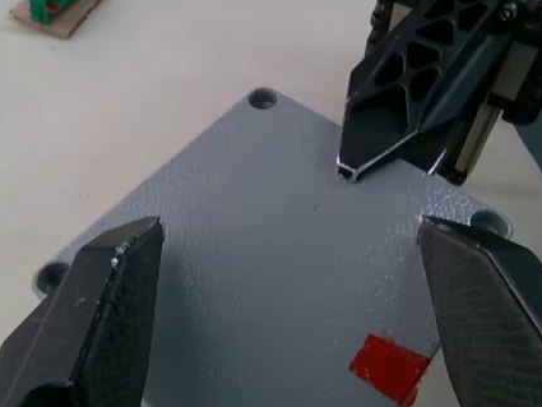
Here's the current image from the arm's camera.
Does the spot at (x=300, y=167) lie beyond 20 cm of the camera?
Nope.
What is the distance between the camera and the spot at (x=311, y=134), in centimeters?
12.2 cm.
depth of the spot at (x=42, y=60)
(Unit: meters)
0.222 m.
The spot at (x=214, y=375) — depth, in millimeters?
89 mm.
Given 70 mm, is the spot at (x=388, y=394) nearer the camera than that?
Nope.
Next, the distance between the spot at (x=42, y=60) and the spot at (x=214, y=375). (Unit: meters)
0.190 m.
